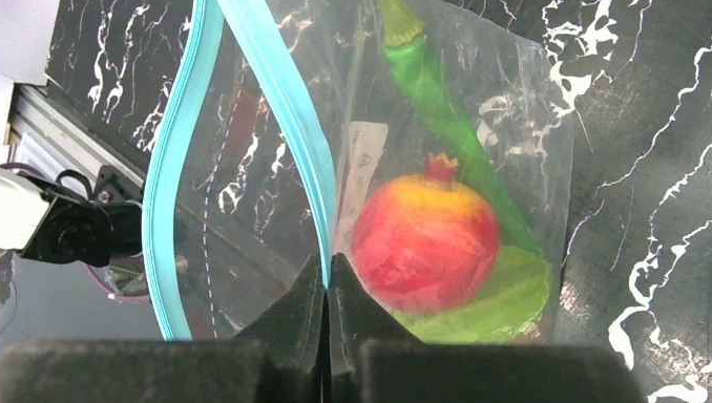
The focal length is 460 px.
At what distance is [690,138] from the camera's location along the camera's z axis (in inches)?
11.30

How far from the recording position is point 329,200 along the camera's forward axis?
122mm

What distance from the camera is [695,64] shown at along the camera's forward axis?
0.930 ft

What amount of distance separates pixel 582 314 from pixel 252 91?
336mm

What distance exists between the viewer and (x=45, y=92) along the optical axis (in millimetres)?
612

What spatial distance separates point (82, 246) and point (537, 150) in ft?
1.330

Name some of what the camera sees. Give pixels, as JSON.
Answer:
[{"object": "green chili", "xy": [433, 92]}, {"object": "red pomegranate", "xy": [424, 239]}]

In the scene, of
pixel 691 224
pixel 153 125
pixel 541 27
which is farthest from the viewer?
pixel 153 125

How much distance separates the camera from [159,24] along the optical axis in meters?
0.492

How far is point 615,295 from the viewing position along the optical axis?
312mm

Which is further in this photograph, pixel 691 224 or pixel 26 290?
pixel 26 290

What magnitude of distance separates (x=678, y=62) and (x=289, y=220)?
0.316 meters

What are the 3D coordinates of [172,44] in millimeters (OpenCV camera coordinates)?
(-200, -171, 484)

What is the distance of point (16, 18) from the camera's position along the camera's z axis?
577 mm

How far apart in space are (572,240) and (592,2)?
159 mm

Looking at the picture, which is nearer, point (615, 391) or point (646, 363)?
point (615, 391)

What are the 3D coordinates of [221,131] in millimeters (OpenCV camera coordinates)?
(-138, -71, 460)

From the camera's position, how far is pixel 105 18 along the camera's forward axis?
21.01 inches
